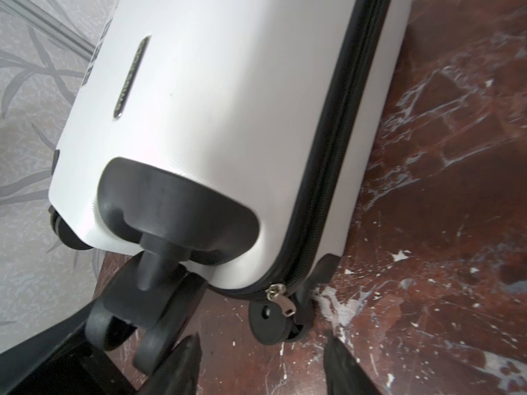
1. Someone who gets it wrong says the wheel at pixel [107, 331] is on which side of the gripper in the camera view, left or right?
right
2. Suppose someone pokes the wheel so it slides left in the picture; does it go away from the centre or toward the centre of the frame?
away from the centre
